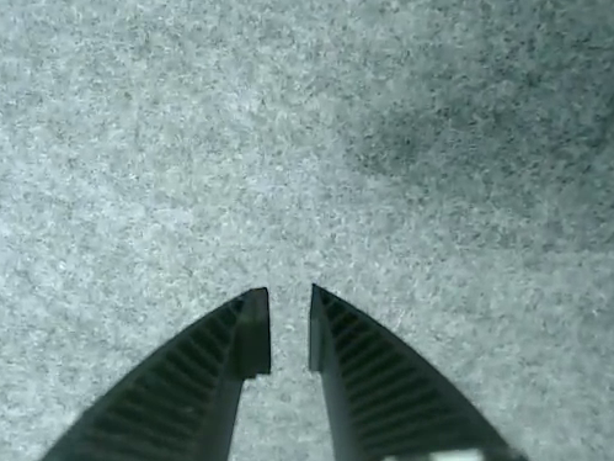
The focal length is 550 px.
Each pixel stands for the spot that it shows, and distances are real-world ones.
The Euclidean distance from pixel (263, 72) to pixel (391, 306) measures 0.090 m.
The depth of pixel (325, 74) is 0.173 m.
The estimated distance from pixel (444, 59) to pixel (508, 344) is 0.100 m.
From where the picture was taken, pixel (267, 160) is about 0.183 m away.
